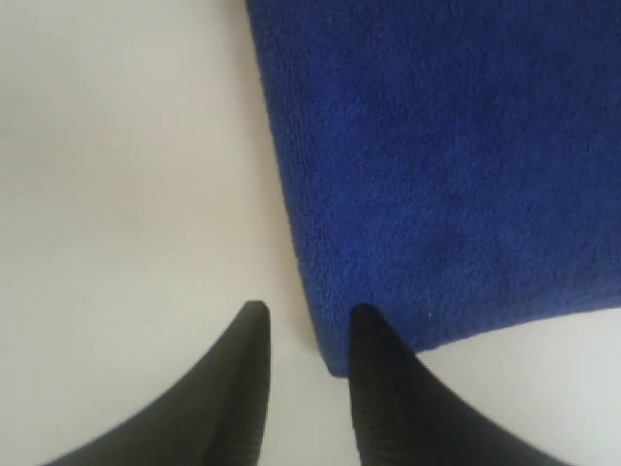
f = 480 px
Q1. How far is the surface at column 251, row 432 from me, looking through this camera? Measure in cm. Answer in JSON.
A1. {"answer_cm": 9}

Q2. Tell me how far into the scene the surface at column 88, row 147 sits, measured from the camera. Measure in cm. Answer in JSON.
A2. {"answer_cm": 15}

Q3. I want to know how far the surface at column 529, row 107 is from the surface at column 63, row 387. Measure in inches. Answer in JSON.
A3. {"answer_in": 7}

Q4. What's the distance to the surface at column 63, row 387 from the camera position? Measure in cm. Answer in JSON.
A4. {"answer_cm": 17}

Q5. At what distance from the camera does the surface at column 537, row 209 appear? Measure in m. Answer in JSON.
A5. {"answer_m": 0.16}

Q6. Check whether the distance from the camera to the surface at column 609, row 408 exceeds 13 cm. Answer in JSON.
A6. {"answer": true}

